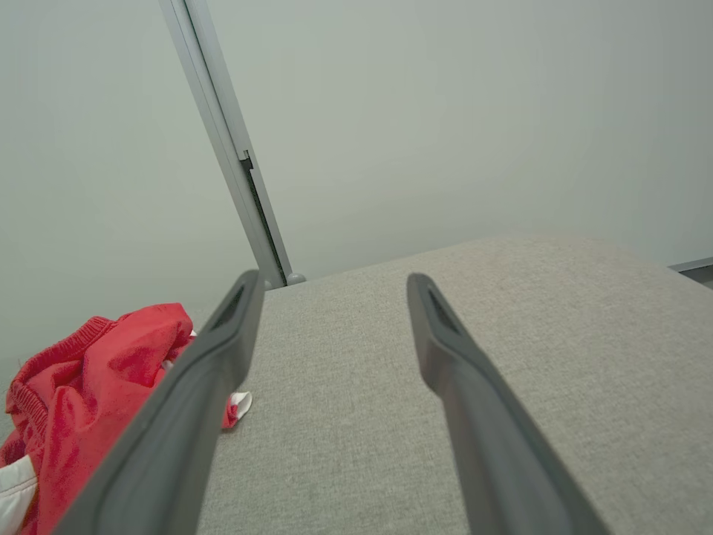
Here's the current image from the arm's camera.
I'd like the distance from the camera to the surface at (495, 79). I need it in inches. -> 24 inches
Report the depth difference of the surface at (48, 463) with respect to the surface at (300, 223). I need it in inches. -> -20 inches
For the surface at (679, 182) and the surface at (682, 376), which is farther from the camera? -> the surface at (679, 182)
